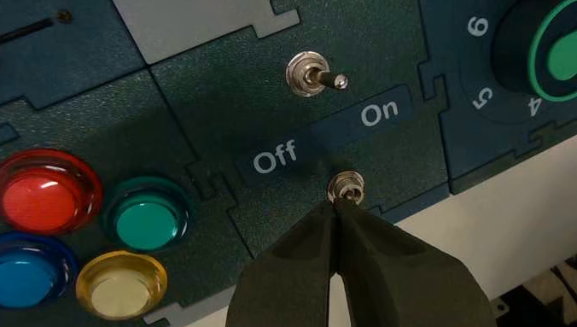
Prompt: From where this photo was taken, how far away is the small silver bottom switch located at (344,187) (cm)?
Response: The depth is 15.7 centimeters.

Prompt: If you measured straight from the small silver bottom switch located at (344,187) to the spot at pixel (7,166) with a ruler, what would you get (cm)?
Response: It comes to 11.9 centimeters.

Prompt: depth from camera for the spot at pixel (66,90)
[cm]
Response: Somewhere near 12.0 centimeters.

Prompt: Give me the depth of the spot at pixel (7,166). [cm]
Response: Roughly 12.3 centimeters from the viewpoint.

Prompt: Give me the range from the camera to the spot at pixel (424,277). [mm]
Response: It's roughly 76 millimeters from the lens.

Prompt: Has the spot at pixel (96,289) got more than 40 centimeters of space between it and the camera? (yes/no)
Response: No

